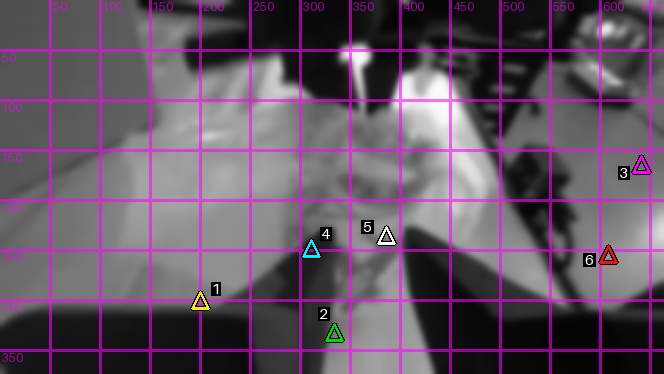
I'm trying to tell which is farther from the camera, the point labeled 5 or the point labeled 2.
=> The point labeled 2
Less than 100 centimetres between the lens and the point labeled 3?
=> No
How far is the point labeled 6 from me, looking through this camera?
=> 123.9 centimetres
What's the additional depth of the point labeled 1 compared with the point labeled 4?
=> 13.4 centimetres
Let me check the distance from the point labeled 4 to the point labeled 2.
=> 14.9 centimetres
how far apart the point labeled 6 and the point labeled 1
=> 151.3 centimetres
